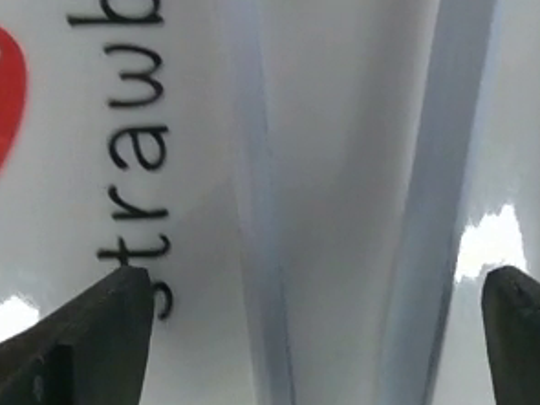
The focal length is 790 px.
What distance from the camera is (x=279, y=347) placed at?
0.160 m

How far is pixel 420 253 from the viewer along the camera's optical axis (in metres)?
0.159

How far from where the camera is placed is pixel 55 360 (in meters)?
0.102

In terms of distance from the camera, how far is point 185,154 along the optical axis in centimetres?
15.1

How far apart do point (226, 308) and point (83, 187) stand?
36 mm

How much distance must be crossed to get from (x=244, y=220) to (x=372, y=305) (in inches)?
1.25

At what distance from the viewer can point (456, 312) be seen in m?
0.163

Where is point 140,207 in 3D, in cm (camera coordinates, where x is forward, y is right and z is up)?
(15.2, -2.4, -0.1)

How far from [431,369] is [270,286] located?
1.54 inches

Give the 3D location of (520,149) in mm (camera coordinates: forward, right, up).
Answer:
(156, 51, 11)

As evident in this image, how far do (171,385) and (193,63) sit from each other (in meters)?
0.064

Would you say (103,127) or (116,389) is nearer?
(116,389)

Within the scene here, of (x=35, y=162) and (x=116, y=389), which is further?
(x=35, y=162)

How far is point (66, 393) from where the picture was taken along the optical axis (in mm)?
103

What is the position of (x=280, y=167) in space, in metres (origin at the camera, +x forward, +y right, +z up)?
(0.153, 0.002, 0.007)

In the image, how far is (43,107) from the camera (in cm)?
14.6

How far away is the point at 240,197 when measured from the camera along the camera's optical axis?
0.503 feet

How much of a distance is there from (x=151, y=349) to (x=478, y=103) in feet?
0.265

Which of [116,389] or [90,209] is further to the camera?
[90,209]

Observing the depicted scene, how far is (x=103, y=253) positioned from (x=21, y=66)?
0.123 ft

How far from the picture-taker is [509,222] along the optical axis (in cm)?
15.9
